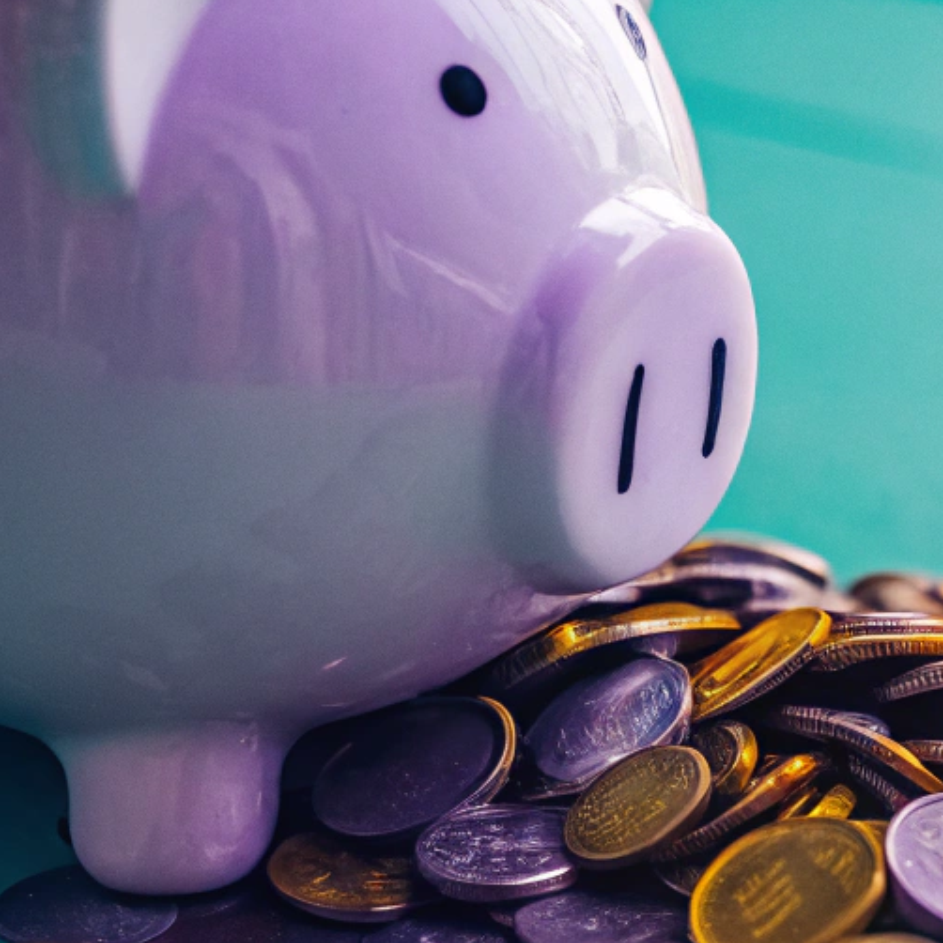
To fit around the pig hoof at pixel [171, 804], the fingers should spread 24 mm.
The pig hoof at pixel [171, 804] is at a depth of 425 mm.
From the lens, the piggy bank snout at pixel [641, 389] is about 418 mm away.
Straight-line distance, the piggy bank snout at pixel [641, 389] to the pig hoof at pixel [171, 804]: 71 mm.
